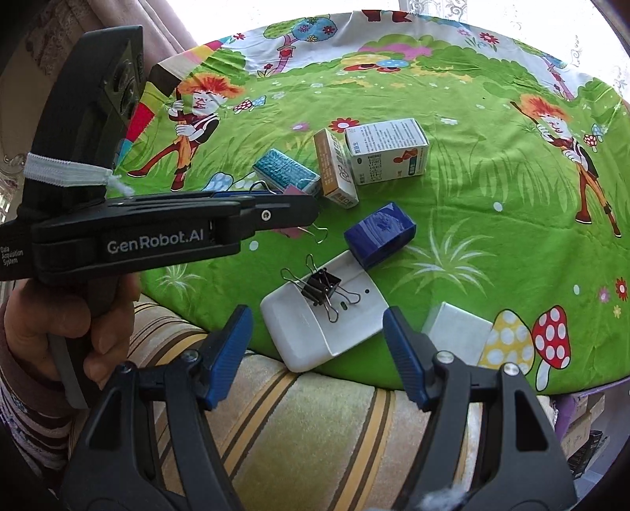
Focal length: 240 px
How far from the camera would you say the white tray at <312, 341> is? Reply in plain English. Answer: Relative to the camera, the white tray at <312, 341> sits at a depth of 149 mm.
What's the distance from my viewpoint to the navy box at <379, 234>? Reply in plain English. Answer: The navy box at <379, 234> lies at roughly 169 mm from the camera.
Quick one: depth of the black binder clip at <325, 289>? Reply in plain English. Answer: Along the camera's viewing axis, the black binder clip at <325, 289> is 162 mm out.
What distance is there between the navy box at <379, 234> and the striped cushion at <315, 423>? Reply in plain English. Answer: From the navy box at <379, 234> to the striped cushion at <315, 423> it is 131 mm.
For this image, is the camera closer to the striped cushion at <315, 423> or not, when compared with the surface at <142, 114>? (yes/no) Answer: yes
How far off is the surface at <378, 255> from the white tray at <312, 341>? Reply in plain English. Answer: Taking depth into account, the white tray at <312, 341> and the surface at <378, 255> are 78 mm apart.
the depth at the surface at <378, 255>? Reply in plain English. Answer: The surface at <378, 255> sits 175 mm from the camera.
What's the z-distance of the surface at <409, 343> from the camera? Reply in plain English. Answer: The depth at the surface at <409, 343> is 84 mm.
